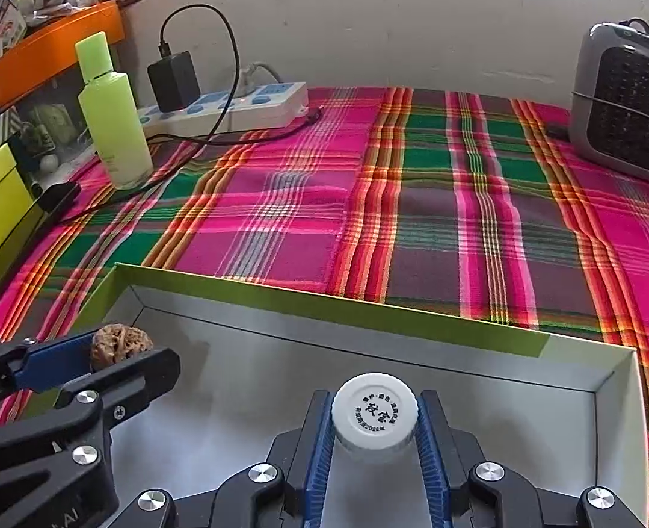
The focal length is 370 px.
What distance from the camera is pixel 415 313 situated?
12.7cm

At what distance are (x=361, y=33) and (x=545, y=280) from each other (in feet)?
1.402

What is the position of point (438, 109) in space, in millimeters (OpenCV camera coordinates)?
(111, -162, 346)

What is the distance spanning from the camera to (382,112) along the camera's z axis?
0.349 m

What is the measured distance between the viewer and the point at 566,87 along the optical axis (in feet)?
1.297

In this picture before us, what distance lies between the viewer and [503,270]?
0.590 ft

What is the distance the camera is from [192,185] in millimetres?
287

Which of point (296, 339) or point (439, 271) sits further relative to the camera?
point (439, 271)

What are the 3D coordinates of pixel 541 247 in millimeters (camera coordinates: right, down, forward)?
(125, -12, 188)

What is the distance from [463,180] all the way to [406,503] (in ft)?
0.689

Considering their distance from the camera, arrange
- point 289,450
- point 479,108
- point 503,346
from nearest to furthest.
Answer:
1. point 289,450
2. point 503,346
3. point 479,108

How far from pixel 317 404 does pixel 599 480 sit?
0.114m

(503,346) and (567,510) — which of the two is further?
(503,346)

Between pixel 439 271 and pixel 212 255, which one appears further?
pixel 212 255

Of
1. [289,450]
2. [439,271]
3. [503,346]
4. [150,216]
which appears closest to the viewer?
[289,450]

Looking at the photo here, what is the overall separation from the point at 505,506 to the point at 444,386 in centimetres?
8.4

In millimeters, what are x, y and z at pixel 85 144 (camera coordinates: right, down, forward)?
(-377, -197, 472)

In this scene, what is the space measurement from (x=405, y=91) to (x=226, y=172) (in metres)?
0.238

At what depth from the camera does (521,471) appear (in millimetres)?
107

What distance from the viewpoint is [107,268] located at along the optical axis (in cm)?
23.0

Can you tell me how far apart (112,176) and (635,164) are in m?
0.472

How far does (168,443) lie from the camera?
0.451 ft

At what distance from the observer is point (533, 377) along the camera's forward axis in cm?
12.7
